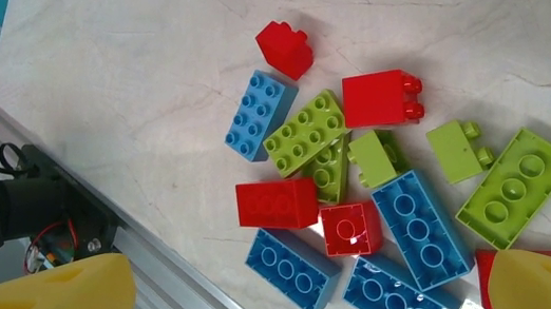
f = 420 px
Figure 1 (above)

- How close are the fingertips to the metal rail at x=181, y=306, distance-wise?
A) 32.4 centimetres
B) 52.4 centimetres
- A
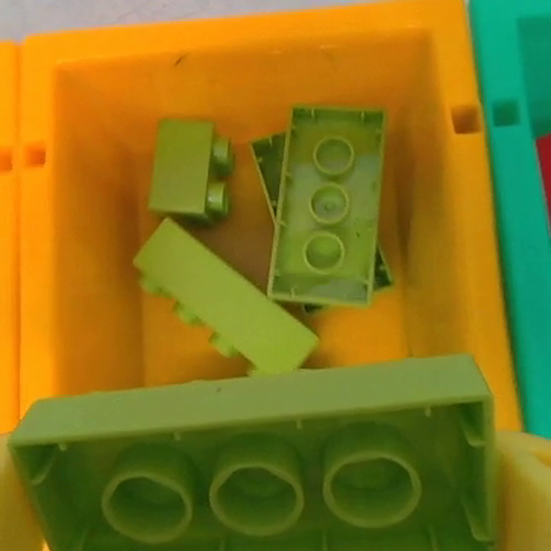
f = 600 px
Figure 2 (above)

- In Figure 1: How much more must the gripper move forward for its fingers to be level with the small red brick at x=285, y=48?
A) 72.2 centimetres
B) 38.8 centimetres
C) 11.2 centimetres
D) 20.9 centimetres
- D
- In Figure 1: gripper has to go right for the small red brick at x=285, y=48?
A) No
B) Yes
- A
